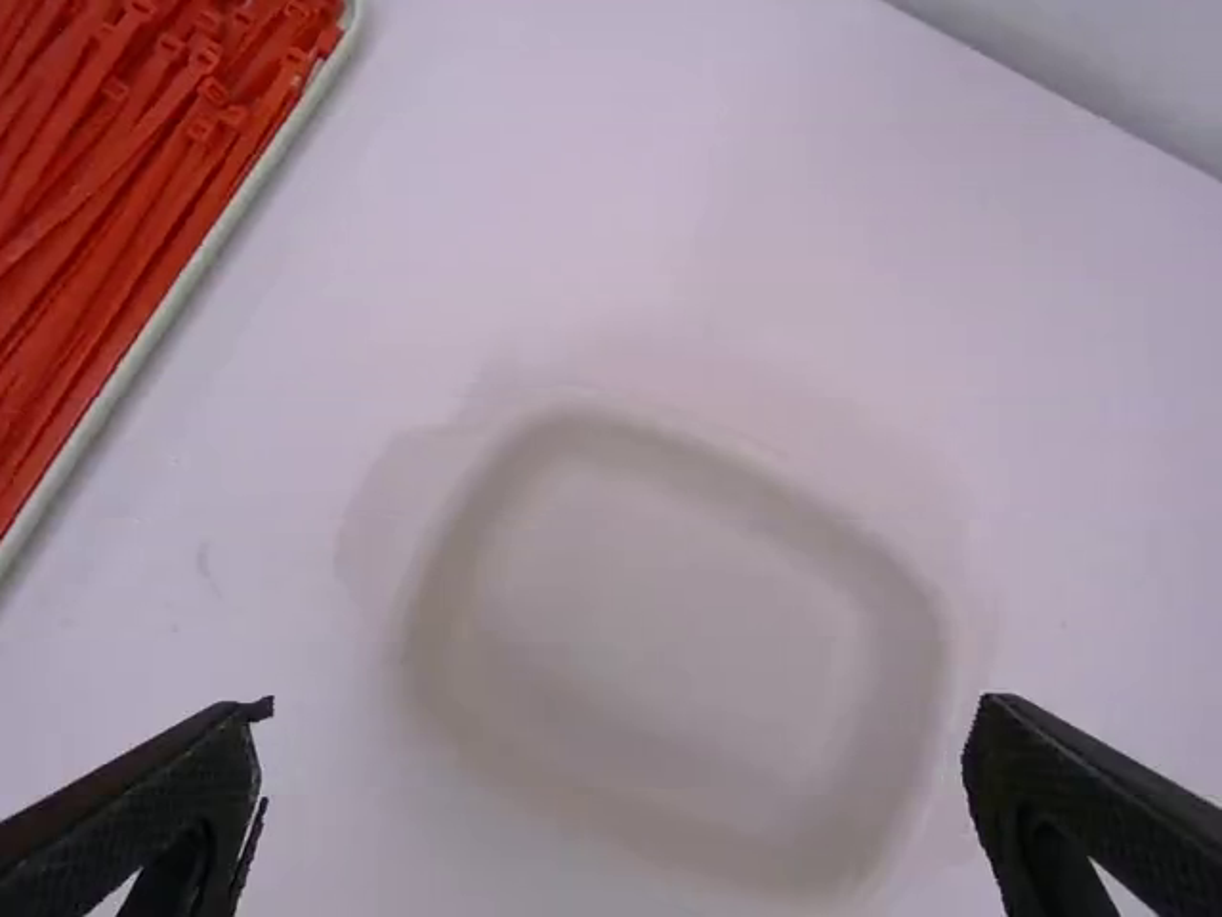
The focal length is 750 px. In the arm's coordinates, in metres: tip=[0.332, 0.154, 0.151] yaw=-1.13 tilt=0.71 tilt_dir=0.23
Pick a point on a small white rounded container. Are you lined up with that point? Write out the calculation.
Small white rounded container: pixel (667, 631)
Going straight down, the gripper lands at: (529, 681)
Error right in the picture ≈ 0.052 m
Error up in the picture ≈ 0.019 m
Picture right, in the arm's axes = (cos(yaw), sin(yaw)) = (cos(-1.13), sin(-1.13)) = (0.427, -0.904)
Picture up, in the arm's axes = (-sin(yaw), cos(yaw)) = (0.904, 0.427)
Move = error right × picture right + error up × picture up = 0.052 × (0.427, -0.904) + 0.019 × (0.904, 0.427) = (0.039, -0.039) m
Goal = tip + move = (0.332, 0.154) + (0.039, -0.039) = (0.371, 0.115) m
Length of the move = √(0.039² + (-0.039)²) = 0.055 m
Lined up (within 0.02 m)? 0.055 ≥ 0.02, so no
